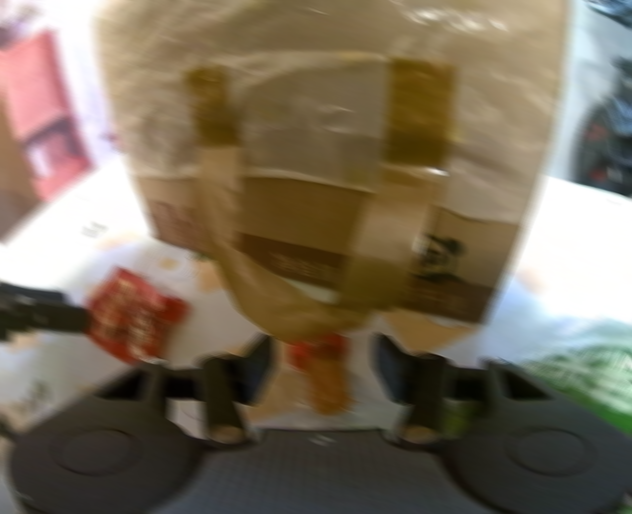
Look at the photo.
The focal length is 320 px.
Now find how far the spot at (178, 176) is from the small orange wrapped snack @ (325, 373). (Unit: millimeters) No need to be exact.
160
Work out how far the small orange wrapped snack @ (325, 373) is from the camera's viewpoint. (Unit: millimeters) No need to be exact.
164
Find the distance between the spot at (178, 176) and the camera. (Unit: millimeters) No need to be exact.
206
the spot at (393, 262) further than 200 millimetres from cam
Nope.
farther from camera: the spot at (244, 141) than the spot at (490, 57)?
Yep.
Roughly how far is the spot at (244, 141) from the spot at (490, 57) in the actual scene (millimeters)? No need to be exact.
130
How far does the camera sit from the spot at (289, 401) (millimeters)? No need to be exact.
169
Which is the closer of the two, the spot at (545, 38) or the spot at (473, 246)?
spot at (545, 38)
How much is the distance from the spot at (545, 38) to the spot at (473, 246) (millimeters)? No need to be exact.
111
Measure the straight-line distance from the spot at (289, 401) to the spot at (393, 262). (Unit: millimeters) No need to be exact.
98
